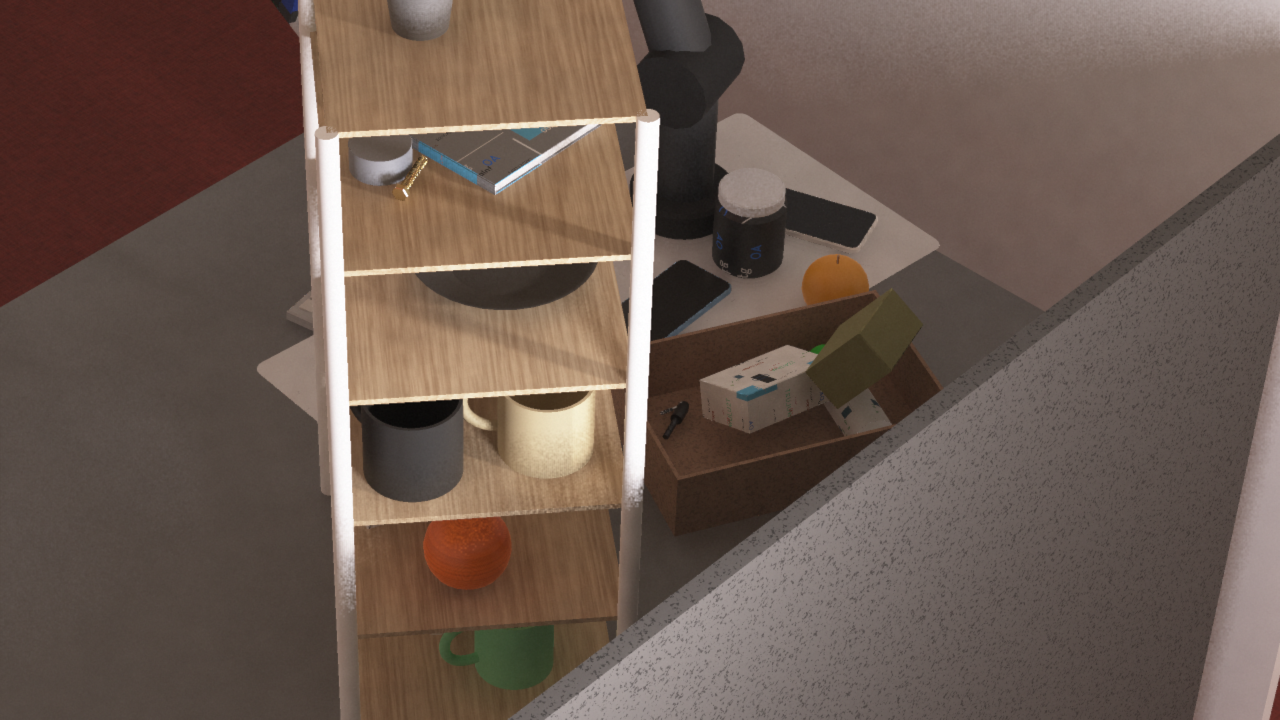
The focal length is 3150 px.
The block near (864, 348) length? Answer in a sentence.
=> I make the block near (864, 348) about 0.13 meters.
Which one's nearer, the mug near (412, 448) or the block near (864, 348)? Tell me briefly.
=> the mug
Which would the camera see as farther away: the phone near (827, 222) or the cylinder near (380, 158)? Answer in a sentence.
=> That would be the phone.
